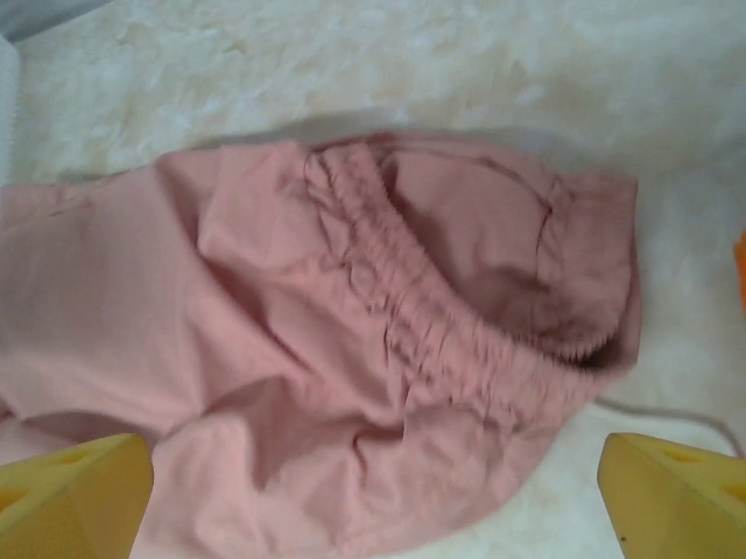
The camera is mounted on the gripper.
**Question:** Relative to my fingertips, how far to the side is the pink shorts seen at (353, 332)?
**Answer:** 0.4 inches to the left.

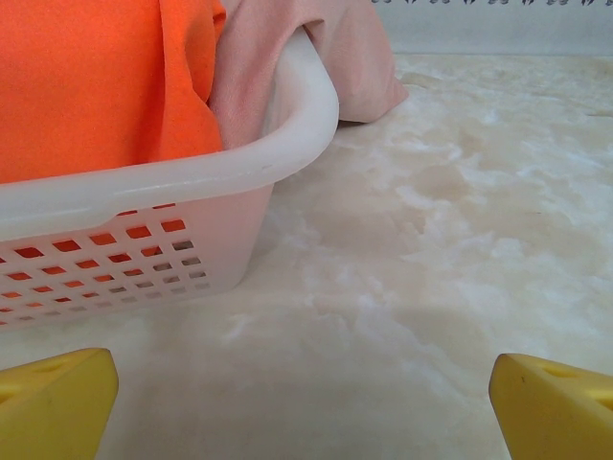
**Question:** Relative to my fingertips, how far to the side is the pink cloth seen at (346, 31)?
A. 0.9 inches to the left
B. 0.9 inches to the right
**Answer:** B

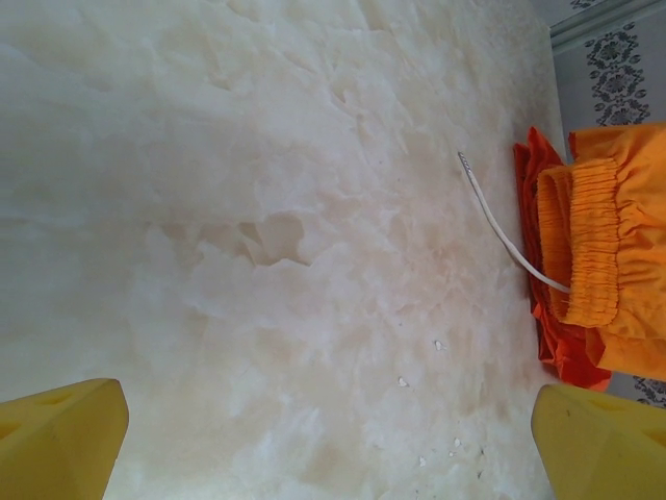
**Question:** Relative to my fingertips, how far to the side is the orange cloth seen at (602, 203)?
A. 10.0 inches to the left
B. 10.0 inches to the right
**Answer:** B

